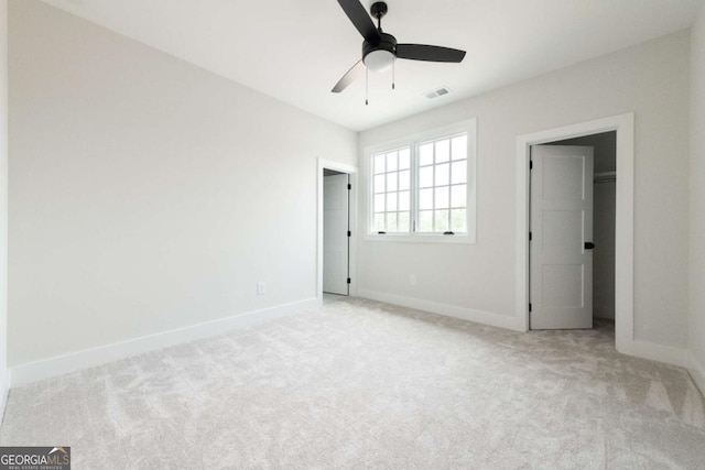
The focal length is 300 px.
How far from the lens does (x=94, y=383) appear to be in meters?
2.18

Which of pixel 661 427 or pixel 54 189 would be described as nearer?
pixel 661 427

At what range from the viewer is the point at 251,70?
319cm

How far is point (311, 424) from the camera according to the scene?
5.65 ft

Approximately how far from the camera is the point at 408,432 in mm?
1653

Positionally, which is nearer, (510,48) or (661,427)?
(661,427)

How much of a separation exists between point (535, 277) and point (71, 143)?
4.64 m

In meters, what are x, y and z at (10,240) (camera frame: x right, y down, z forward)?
(-2.44, 0.04, 2.13)

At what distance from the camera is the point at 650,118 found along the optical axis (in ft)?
8.66

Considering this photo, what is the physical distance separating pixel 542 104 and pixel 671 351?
8.48 ft

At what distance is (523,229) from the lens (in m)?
3.37

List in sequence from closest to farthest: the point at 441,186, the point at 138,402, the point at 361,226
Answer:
the point at 138,402 → the point at 441,186 → the point at 361,226

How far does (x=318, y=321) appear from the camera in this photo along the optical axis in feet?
12.1

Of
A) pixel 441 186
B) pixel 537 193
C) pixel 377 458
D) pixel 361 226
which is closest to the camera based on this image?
pixel 377 458

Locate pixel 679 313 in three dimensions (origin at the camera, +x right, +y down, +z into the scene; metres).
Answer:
(2.77, 0.66, 2.54)

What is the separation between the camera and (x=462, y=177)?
3941 mm

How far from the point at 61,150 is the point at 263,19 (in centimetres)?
190

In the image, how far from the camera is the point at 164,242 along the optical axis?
9.53 feet

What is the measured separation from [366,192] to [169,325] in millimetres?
3326

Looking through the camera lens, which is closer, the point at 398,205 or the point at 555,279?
the point at 555,279

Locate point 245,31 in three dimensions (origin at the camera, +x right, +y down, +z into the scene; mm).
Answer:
(-914, -1733, 2545)

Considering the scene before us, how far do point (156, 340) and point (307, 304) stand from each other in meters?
1.87

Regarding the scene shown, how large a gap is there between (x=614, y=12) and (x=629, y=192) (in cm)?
148
